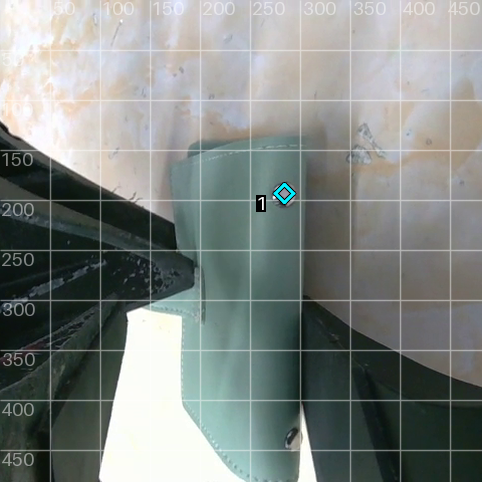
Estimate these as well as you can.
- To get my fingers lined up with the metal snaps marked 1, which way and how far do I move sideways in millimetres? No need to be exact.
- Right by 21 mm
